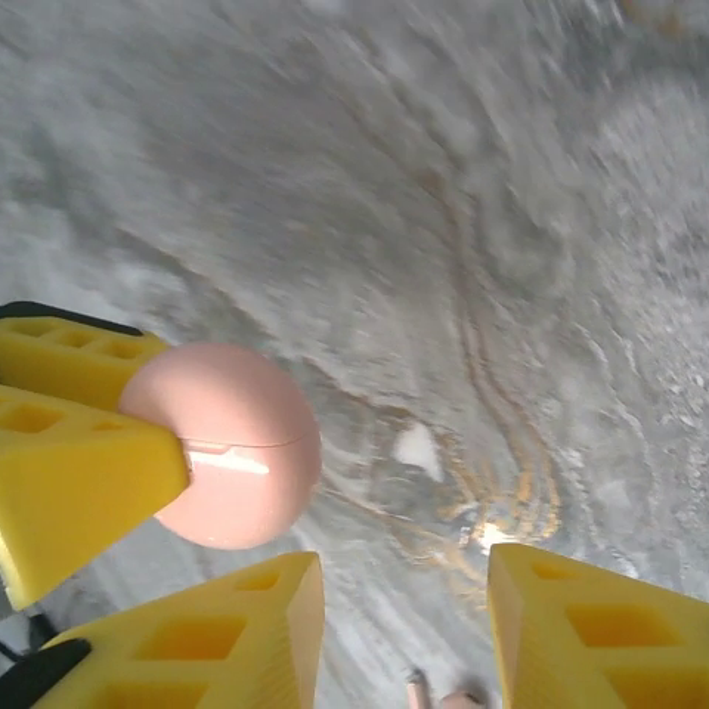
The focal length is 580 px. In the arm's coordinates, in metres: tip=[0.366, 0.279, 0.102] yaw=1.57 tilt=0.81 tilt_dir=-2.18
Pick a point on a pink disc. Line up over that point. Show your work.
Pink disc: at (240, 414)
Going straight down, the gripper lands at: (609, 474)
Gap right in the picture ≈ -0.042 m
Gap up in the picture ≈ 0.023 m
Picture right, in the arm's axes = (cos(yaw), sin(yaw)) = (cos(1.57), sin(1.57)) = (0.001, 1.000)
Picture up, in the arm's axes = (-sin(yaw), cos(yaw)) = (-1.000, 0.001)
Move = gap right * picture right + gap up * picture up = -0.042 * (0.001, 1.000) + 0.023 * (-1.000, 0.001) = (-0.023, -0.042) m
Target = tip + move = (0.366, 0.279) + (-0.023, -0.042) = (0.343, 0.237) m
Distance to move = sqrt((-0.023)^2 + (-0.042)^2) = 0.048 m
Already lined up (within 0.02 m)? 0.048 >= 0.02, so no
